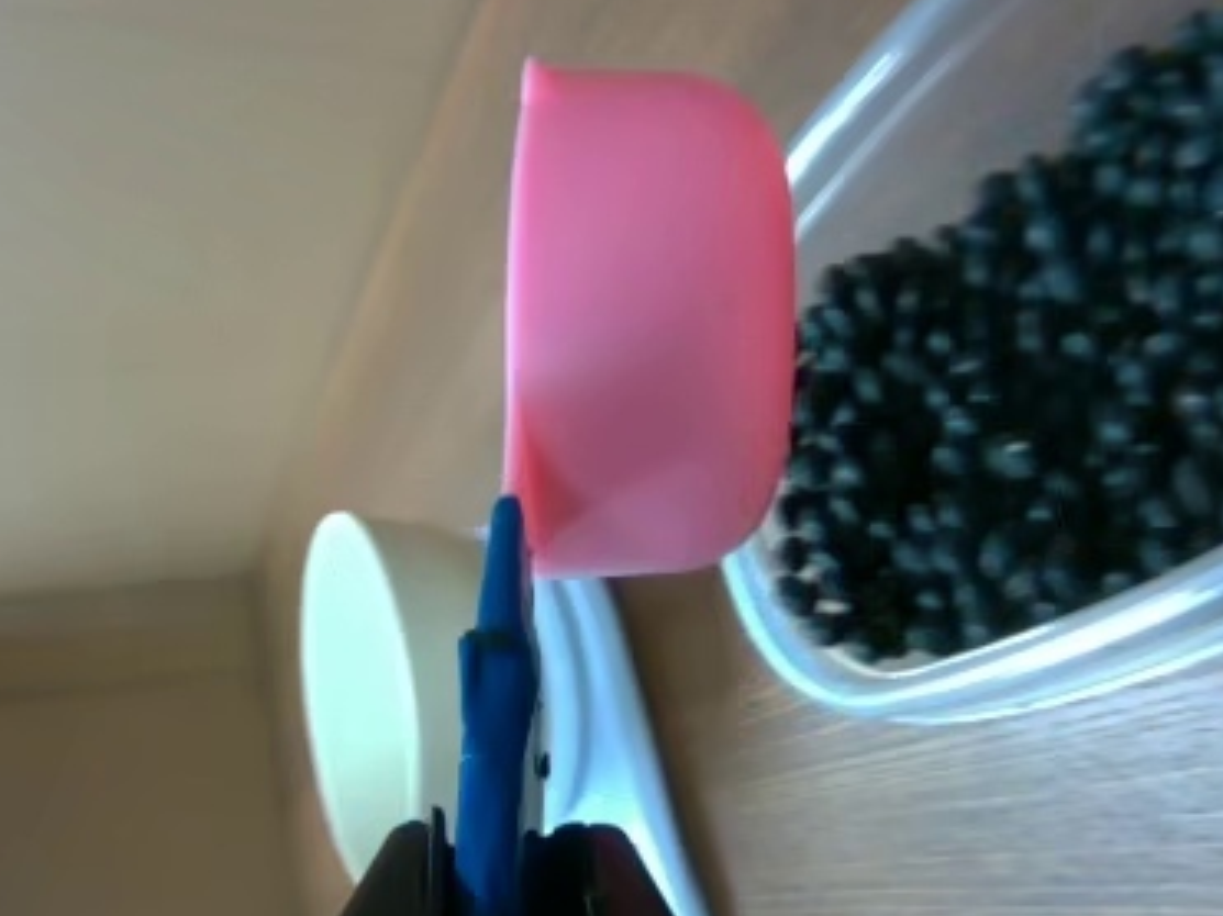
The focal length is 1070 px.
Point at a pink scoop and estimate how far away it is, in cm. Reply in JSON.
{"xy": [647, 252], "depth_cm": 13.2}
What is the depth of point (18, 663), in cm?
113.6
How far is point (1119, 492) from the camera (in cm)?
19.4
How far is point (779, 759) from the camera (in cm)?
36.5
